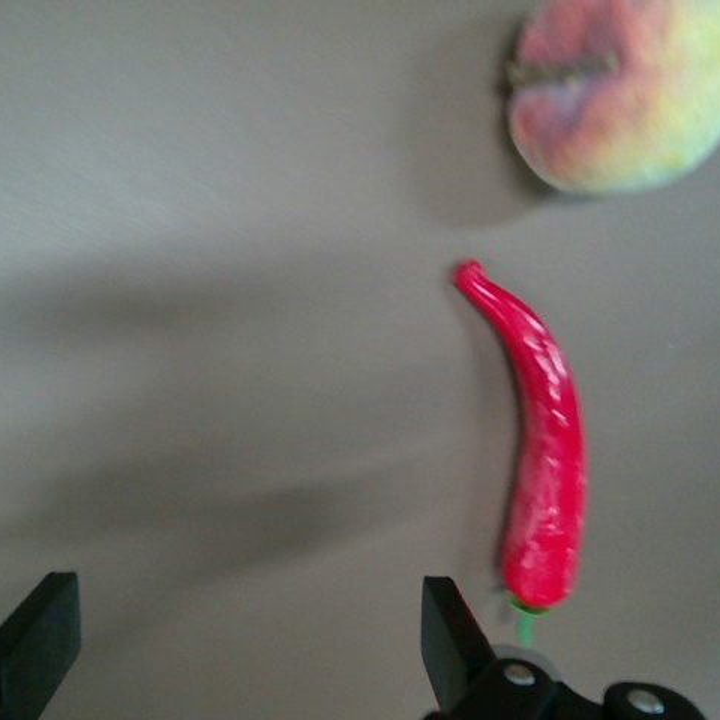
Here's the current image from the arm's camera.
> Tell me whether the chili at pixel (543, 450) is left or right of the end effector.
right
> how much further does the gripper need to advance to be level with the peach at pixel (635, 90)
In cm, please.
approx. 3.4 centimeters
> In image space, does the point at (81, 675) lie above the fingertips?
no
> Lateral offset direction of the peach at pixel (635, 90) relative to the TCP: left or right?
right
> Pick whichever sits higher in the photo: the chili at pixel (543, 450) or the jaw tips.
the chili at pixel (543, 450)
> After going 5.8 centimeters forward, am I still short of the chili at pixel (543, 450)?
yes
